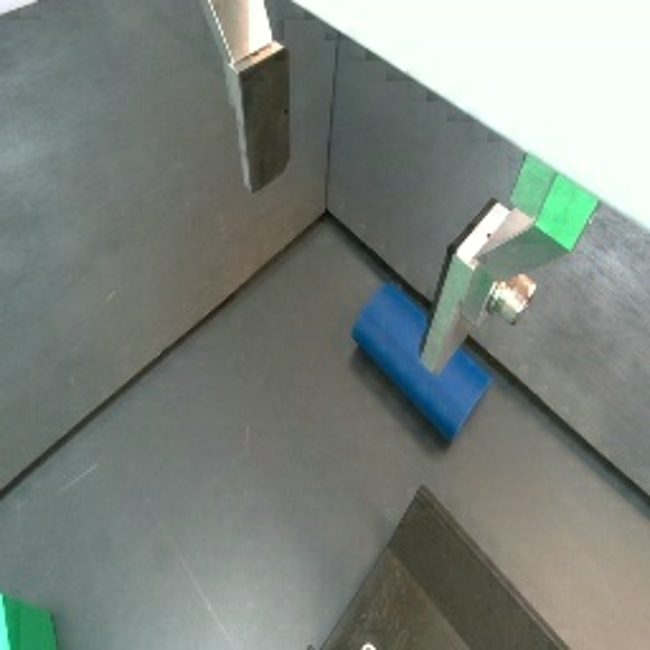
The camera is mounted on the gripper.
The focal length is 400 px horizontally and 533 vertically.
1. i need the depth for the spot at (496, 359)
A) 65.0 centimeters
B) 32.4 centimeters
B
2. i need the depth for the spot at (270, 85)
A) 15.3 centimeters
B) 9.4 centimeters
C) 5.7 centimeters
A
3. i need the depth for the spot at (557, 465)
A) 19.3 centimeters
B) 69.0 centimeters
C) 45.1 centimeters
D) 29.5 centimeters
D
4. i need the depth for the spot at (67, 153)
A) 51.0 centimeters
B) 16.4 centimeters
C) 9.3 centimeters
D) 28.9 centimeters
D
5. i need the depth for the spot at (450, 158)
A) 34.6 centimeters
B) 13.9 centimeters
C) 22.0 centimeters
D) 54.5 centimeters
A
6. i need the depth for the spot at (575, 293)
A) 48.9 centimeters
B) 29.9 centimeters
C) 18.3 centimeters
B
